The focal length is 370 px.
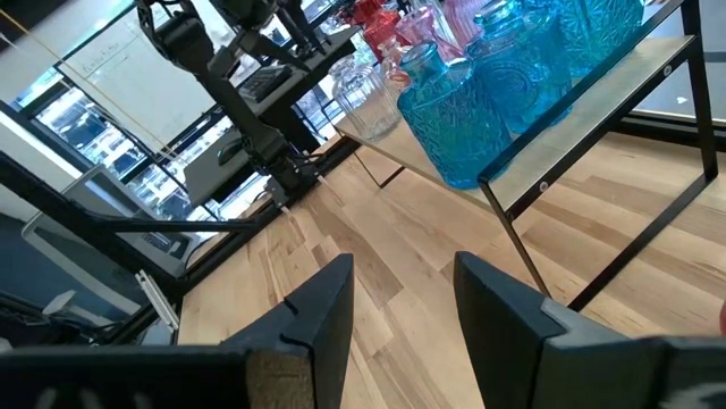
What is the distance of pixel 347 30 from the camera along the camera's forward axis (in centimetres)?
123.5

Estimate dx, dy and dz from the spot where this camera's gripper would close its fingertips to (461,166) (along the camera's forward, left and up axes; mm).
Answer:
(168, -57, 48)

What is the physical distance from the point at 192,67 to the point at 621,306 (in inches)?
27.07

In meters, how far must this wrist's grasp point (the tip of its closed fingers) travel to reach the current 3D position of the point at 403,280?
0.379

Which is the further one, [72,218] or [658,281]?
[72,218]

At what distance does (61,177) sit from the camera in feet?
9.315

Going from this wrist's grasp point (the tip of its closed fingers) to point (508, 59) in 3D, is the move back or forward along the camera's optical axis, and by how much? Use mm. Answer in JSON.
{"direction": "forward", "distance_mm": 139}

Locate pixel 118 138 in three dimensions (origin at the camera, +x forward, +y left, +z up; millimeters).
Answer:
(2969, 2055, 546)

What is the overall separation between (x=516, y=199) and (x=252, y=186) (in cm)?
95.6

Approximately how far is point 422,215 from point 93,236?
0.642 m

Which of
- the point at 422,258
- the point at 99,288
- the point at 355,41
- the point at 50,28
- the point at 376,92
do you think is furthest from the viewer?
the point at 50,28

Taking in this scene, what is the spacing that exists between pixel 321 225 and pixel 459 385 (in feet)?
1.390

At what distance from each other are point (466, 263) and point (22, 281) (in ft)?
8.788

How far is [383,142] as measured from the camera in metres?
0.449

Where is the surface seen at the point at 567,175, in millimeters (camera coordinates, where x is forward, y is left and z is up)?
(444, -238, 36)

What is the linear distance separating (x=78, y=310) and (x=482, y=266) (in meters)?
2.156

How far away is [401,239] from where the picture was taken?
54.1cm

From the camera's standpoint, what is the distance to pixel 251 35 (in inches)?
16.64

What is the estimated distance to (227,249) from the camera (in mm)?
845

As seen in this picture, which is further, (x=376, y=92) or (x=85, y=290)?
(x=85, y=290)

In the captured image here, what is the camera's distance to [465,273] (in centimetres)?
9.3

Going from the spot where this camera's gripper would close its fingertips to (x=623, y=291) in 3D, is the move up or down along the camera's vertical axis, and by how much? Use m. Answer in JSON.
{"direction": "down", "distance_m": 0.056}

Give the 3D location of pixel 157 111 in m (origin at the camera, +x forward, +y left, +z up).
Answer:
(2.939, 1.720, 0.749)

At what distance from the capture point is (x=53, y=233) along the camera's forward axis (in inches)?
60.33

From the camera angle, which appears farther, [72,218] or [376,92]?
[72,218]

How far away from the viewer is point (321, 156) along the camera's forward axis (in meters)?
0.907

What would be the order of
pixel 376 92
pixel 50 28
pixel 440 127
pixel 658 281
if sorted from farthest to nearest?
pixel 50 28 → pixel 376 92 → pixel 658 281 → pixel 440 127
